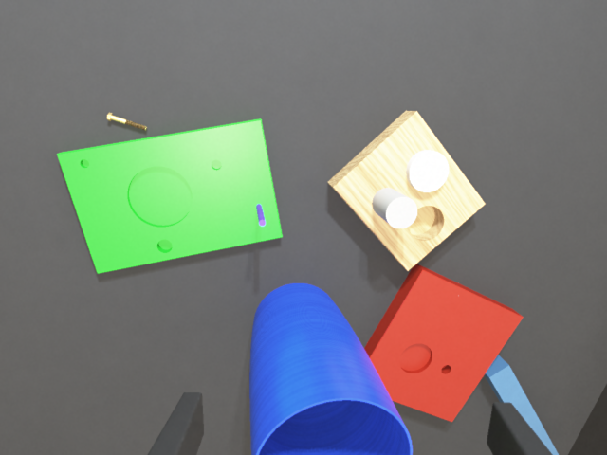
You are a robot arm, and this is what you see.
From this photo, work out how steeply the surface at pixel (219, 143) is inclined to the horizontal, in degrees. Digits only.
0
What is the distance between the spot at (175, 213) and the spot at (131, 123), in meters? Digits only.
0.066
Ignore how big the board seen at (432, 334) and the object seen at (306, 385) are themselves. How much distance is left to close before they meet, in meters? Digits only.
0.030
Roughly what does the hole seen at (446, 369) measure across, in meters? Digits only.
0.009
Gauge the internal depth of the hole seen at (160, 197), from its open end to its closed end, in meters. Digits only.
0.004
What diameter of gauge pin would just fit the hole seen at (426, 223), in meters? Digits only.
0.027
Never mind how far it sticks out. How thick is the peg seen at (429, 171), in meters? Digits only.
0.029
